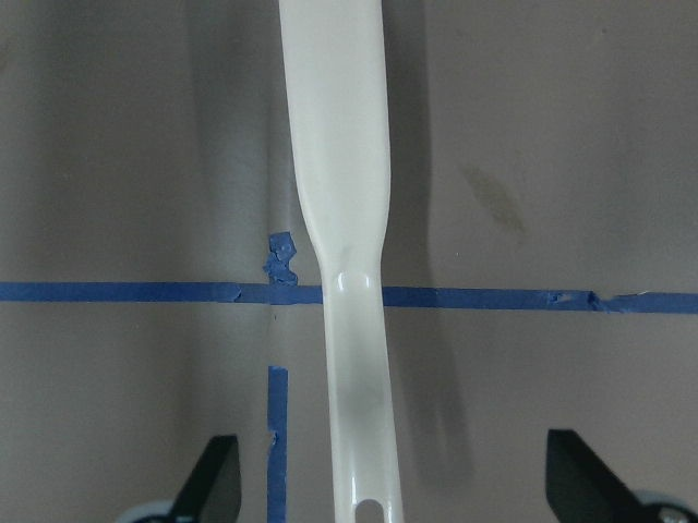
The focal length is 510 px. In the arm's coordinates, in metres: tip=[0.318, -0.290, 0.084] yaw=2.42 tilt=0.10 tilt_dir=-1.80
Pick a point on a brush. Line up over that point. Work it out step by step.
Brush: at (340, 163)
Spot straight below the gripper: (386, 400)
Error right in the picture ≈ -0.015 m
Error up in the picture ≈ 0.095 m
Picture right, in the arm's axes = (cos(yaw), sin(yaw)) = (cos(2.42), sin(2.42)) = (-0.751, 0.661)
Picture up, in the arm's axes = (-sin(yaw), cos(yaw)) = (-0.661, -0.751)
Move = error right × picture right + error up × picture up = -0.015 × (-0.751, 0.661) + 0.095 × (-0.661, -0.751) = (-0.052, -0.081) m
New position = tip + move = (0.318, -0.290) + (-0.052, -0.081) = (0.266, -0.371) m
Distance to move = √((-0.052)² + (-0.081)²) = 0.096 m
Lined up already (within 0.02 m)? 0.096 ≥ 0.02, so no
